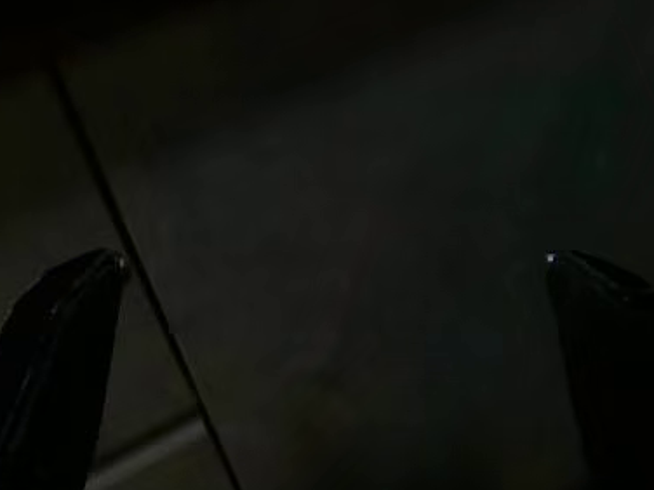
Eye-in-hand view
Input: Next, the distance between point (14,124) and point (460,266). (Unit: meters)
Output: Just about 0.236 m.
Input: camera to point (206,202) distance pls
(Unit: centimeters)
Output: 24.9 cm, roughly.
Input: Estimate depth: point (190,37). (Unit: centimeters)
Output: I'd estimate 20.1 cm.
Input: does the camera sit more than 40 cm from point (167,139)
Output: No
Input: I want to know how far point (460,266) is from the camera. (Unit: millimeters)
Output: Point (460,266) sits about 364 mm away.
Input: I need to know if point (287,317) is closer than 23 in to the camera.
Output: Yes
